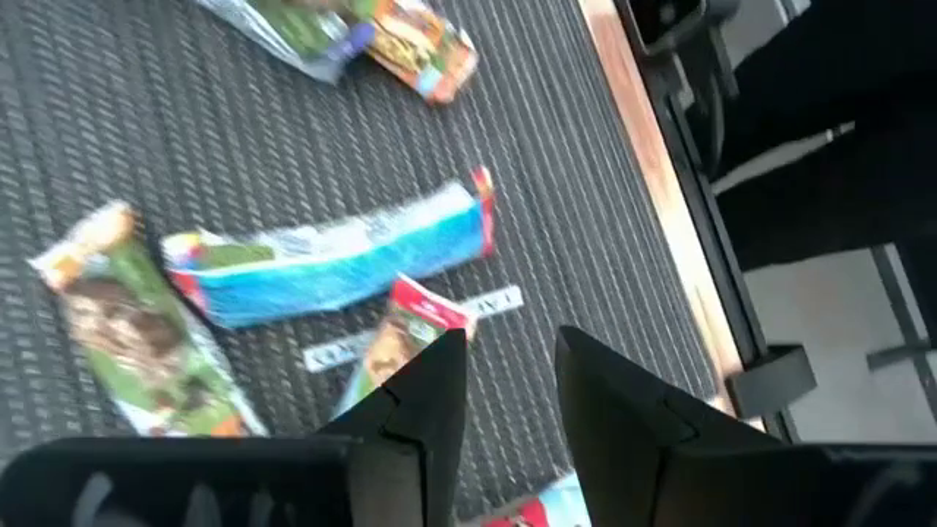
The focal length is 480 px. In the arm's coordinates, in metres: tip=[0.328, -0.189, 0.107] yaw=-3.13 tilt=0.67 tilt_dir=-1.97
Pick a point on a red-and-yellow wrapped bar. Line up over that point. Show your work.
Red-and-yellow wrapped bar: at (403, 335)
Where the gripper would land: (421, 370)
Error right in the picture ≈ -0.012 m
Error up in the picture ≈ 0.012 m
Picture right, in the arm's axes = (cos(yaw), sin(yaw)) = (cos(-3.13), sin(-3.13)) = (-1.000, -0.012)
Picture up, in the arm's axes = (-sin(yaw), cos(yaw)) = (0.012, -1.000)
Move = error right * picture right + error up * picture up = -0.012 * (-1.000, -0.012) + 0.012 * (0.012, -1.000) = (0.012, -0.012) m
Target = tip + move = (0.328, -0.189) + (0.012, -0.012) = (0.340, -0.201) m
Length of the move = sqrt(0.012^2 + (-0.012)^2) = 0.017 m
Already lined up (within 0.02 m)? 0.017 < 0.02, so yes
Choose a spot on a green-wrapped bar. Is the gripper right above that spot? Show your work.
Green-wrapped bar: at (139, 340)
Where the gripper would land: (421, 370)
Error right in the picture ≈ -0.103 m
Error up in the picture ≈ 0.007 m
Picture right, in the arm's axes = (cos(yaw), sin(yaw)) = (cos(-3.13), sin(-3.13)) = (-1.000, -0.012)
Picture up, in the arm's axes = (-sin(yaw), cos(yaw)) = (0.012, -1.000)
Move = error right * picture right + error up * picture up = -0.103 * (-1.000, -0.012) + 0.007 * (0.012, -1.000) = (0.103, -0.006) m
Target = tip + move = (0.328, -0.189) + (0.103, -0.006) = (0.431, -0.195) m
Length of the move = sqrt(0.103^2 + (-0.006)^2) = 0.103 m
Lined up (within 0.02 m)? 0.103 >= 0.02, so no
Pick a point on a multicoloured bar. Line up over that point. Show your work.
Multicoloured bar: at (372, 34)
Where the gripper would land: (421, 370)
Error right in the picture ≈ -0.031 m
Error up in the picture ≈ 0.148 m
Picture right, in the arm's axes = (cos(yaw), sin(yaw)) = (cos(-3.13), sin(-3.13)) = (-1.000, -0.012)
Picture up, in the arm's axes = (-sin(yaw), cos(yaw)) = (0.012, -1.000)
Move = error right * picture right + error up * picture up = -0.031 * (-1.000, -0.012) + 0.148 * (0.012, -1.000) = (0.033, -0.148) m
Target = tip + move = (0.328, -0.189) + (0.033, -0.148) = (0.361, -0.337) m
Length of the move = sqrt(0.033^2 + (-0.148)^2) = 0.152 m
Already lined up (within 0.02 m)? 0.152 >= 0.02, so no
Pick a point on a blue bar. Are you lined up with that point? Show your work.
Blue bar: at (330, 264)
Where the gripper would land: (421, 370)
Error right in the picture ≈ -0.042 m
Error up in the picture ≈ 0.038 m
Picture right, in the arm's axes = (cos(yaw), sin(yaw)) = (cos(-3.13), sin(-3.13)) = (-1.000, -0.012)
Picture up, in the arm's axes = (-sin(yaw), cos(yaw)) = (0.012, -1.000)
Move = error right * picture right + error up * picture up = -0.042 * (-1.000, -0.012) + 0.038 * (0.012, -1.000) = (0.042, -0.037) m
Target = tip + move = (0.328, -0.189) + (0.042, -0.037) = (0.370, -0.226) m
Length of the move = sqrt(0.042^2 + (-0.037)^2) = 0.056 m
Lined up (within 0.02 m)? 0.056 >= 0.02, so no
